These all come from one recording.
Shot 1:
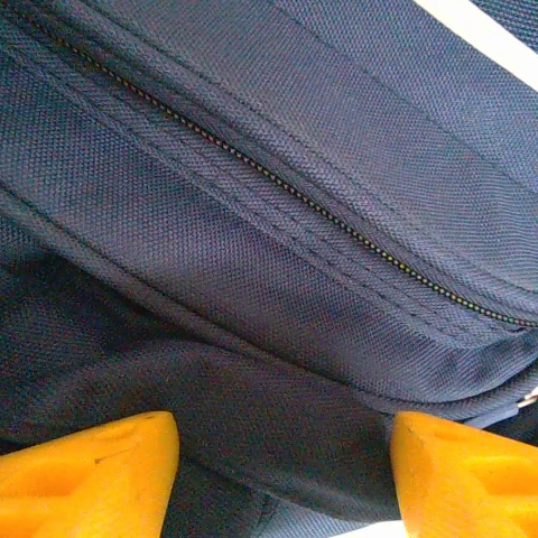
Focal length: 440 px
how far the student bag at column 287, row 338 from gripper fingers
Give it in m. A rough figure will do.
0.02
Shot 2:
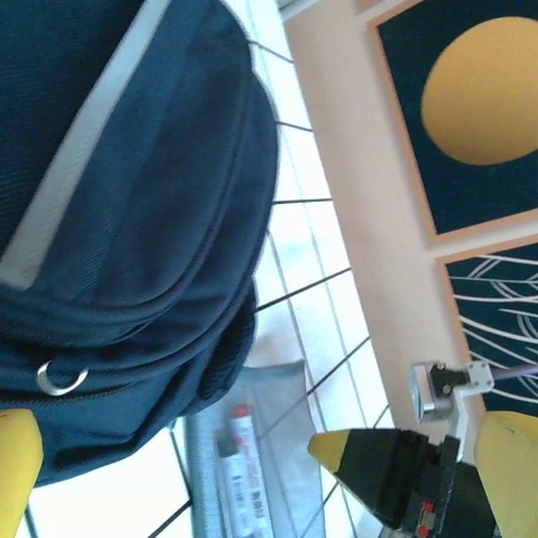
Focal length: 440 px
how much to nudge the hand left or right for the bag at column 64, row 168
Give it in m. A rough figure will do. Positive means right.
-0.06
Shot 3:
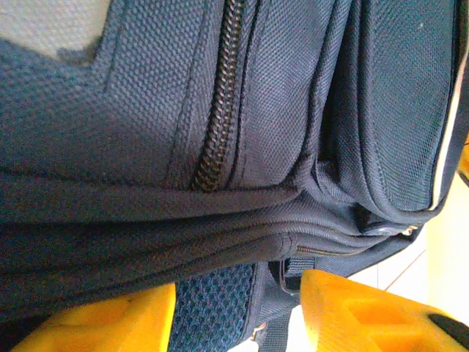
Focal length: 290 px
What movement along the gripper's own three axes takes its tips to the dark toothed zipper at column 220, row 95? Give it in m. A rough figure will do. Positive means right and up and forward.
[-0.01, +0.06, +0.01]
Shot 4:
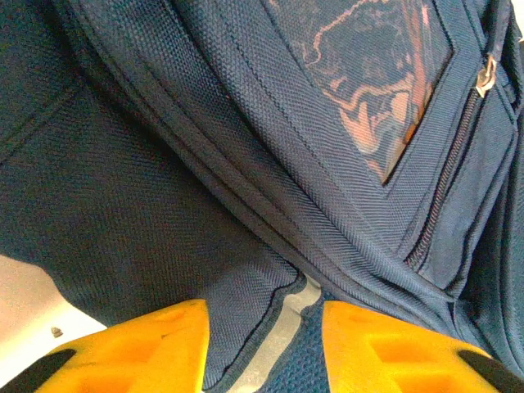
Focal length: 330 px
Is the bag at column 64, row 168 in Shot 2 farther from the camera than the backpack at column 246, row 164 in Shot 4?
Yes.
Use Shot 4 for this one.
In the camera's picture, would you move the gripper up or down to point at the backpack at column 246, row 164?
up
